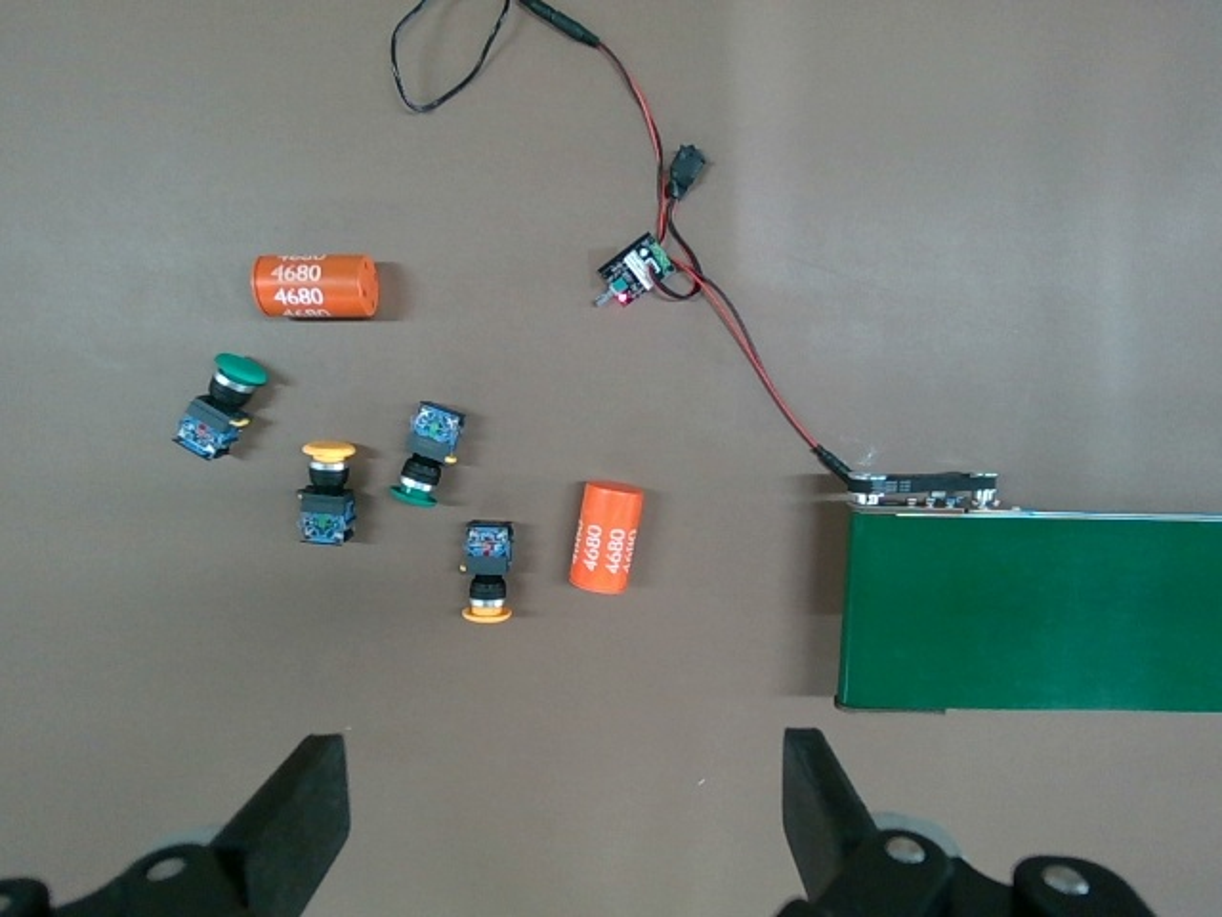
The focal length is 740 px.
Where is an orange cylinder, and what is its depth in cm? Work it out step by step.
Position in the image: (291, 285)
Edge pixels: (252, 286), (379, 286)
Span in the image = 379 - 252 = 127 px
Physical span ≈ 8.8 cm
Distance from the camera = focal length · physical span / span in the image = 740 · 8.8 / 127 = 51.3 cm
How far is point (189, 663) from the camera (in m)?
0.62
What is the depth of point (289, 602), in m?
0.61
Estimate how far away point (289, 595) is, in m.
0.61
